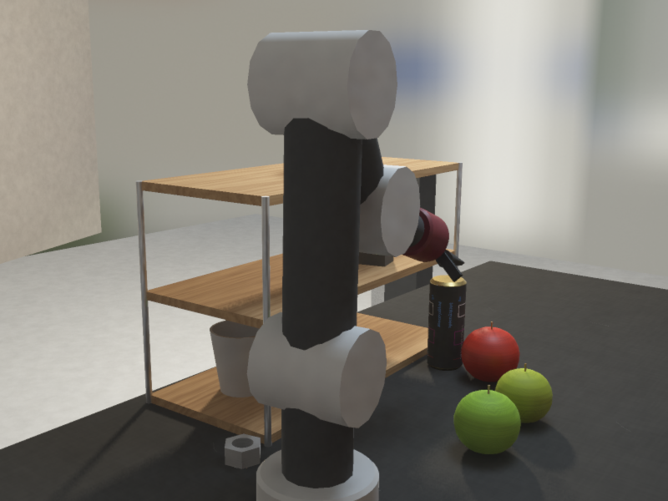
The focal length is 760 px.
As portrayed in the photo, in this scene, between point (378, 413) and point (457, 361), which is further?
point (457, 361)

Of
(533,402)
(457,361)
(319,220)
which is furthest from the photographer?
(457,361)

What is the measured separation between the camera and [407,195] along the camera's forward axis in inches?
31.18

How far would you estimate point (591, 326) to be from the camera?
133.0 cm

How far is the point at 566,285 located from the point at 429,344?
0.597 metres

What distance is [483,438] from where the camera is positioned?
0.839 metres

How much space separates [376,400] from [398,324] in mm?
562

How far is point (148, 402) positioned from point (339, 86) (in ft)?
1.829

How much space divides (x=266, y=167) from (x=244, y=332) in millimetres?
242

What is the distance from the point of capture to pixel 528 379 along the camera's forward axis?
0.930 meters

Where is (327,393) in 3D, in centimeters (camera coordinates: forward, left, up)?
(67.9, 0.6, -12.8)

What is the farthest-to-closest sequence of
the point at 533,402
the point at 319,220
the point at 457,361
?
the point at 457,361
the point at 533,402
the point at 319,220

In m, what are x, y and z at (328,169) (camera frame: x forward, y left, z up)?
(0.665, 0.005, 0.071)

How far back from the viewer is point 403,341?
3.971 ft

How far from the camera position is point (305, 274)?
685 mm

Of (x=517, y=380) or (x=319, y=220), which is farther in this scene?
(x=517, y=380)

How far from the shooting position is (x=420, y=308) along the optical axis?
56.27 inches

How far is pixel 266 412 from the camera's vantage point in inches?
34.34

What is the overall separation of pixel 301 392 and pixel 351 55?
0.301 metres

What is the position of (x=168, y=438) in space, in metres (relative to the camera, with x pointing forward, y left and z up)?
(0.900, 0.196, -0.223)

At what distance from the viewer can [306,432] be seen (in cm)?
71.6

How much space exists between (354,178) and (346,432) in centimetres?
24.3

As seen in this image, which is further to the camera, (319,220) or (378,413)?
(378,413)
